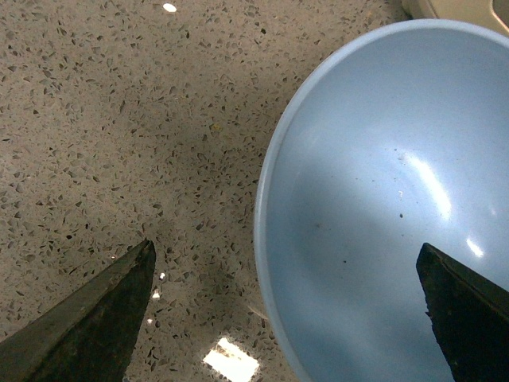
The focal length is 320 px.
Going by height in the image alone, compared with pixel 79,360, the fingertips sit higher.
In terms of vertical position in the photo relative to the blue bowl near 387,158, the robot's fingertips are further down.
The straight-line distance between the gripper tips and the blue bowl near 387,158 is 7.9 cm.
